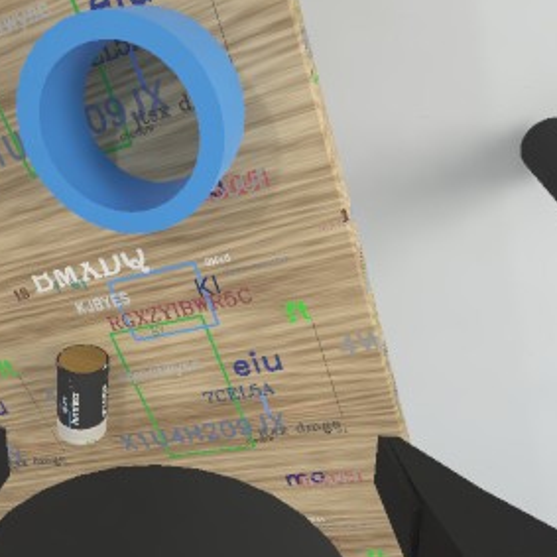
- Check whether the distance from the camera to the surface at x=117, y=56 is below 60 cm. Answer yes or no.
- yes
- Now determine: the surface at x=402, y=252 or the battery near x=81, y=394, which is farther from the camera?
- That's the surface at x=402, y=252.
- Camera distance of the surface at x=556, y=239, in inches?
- Its depth is about 41.2 in.
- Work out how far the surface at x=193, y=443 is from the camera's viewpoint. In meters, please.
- Its depth is about 0.401 m.
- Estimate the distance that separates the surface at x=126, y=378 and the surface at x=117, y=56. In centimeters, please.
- That's roughly 20.5 cm.
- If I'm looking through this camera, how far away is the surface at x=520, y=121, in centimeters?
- Close to 96.9 cm.
